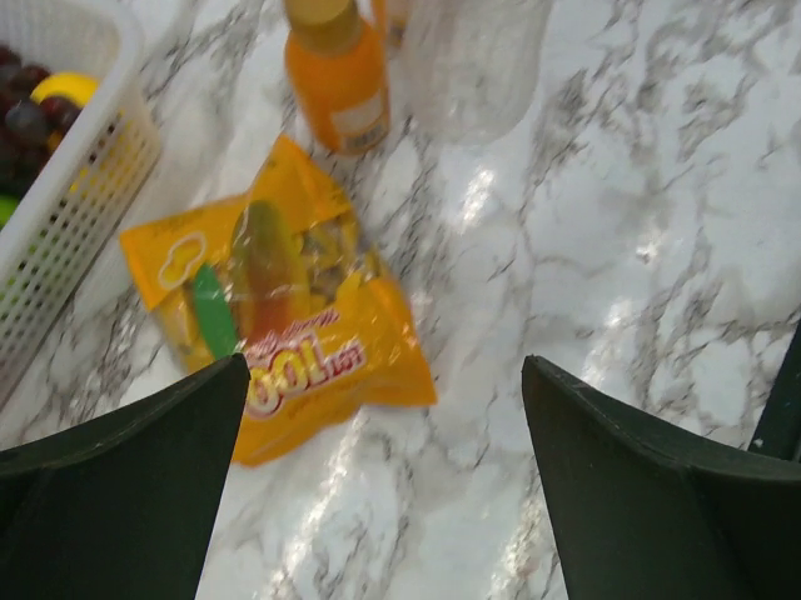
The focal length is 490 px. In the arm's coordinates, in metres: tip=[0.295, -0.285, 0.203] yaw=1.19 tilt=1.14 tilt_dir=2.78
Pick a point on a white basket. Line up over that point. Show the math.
White basket: at (73, 206)
Going straight down, the gripper lands at: (408, 402)
Error right in the image ~ -0.198 m
Error up in the image ~ 0.113 m
Image right, in the arm's axes = (cos(yaw), sin(yaw)) = (cos(1.19), sin(1.19)) = (0.372, 0.928)
Image up, in the arm's axes = (-sin(yaw), cos(yaw)) = (-0.928, 0.372)
Move = error right * image right + error up * image up = -0.198 * (0.372, 0.928) + 0.113 * (-0.928, 0.372) = (-0.179, -0.142) m
New position = tip + move = (0.295, -0.285) + (-0.179, -0.142) = (0.116, -0.427) m
Distance to move = sqrt((-0.179)**2 + (-0.142)**2) = 0.228 m
Lined up before moving (within 0.02 m)? 0.228 >= 0.02, so no
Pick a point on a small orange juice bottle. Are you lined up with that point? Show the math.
Small orange juice bottle: at (334, 50)
Going straight down, the gripper lands at: (408, 402)
Error right in the image ~ -0.036 m
Error up in the image ~ 0.187 m
Image right, in the arm's axes = (cos(yaw), sin(yaw)) = (cos(1.19), sin(1.19)) = (0.372, 0.928)
Image up, in the arm's axes = (-sin(yaw), cos(yaw)) = (-0.928, 0.372)
Move = error right * image right + error up * image up = -0.036 * (0.372, 0.928) + 0.187 * (-0.928, 0.372) = (-0.187, 0.036) m
New position = tip + move = (0.295, -0.285) + (-0.187, 0.036) = (0.108, -0.249) m
Distance to move = sqrt((-0.187)**2 + 0.036**2) = 0.190 m
Lined up (within 0.02 m)? 0.190 >= 0.02, so no
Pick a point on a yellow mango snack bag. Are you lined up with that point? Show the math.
Yellow mango snack bag: at (268, 274)
Going straight down, the gripper lands at: (408, 402)
Error right in the image ~ -0.076 m
Error up in the image ~ 0.068 m
Image right, in the arm's axes = (cos(yaw), sin(yaw)) = (cos(1.19), sin(1.19)) = (0.372, 0.928)
Image up, in the arm's axes = (-sin(yaw), cos(yaw)) = (-0.928, 0.372)
Move = error right * image right + error up * image up = -0.076 * (0.372, 0.928) + 0.068 * (-0.928, 0.372) = (-0.091, -0.045) m
New position = tip + move = (0.295, -0.285) + (-0.091, -0.045) = (0.204, -0.330) m
Distance to move = sqrt((-0.091)**2 + (-0.045)**2) = 0.102 m
Lined up (within 0.02 m)? 0.102 >= 0.02, so no
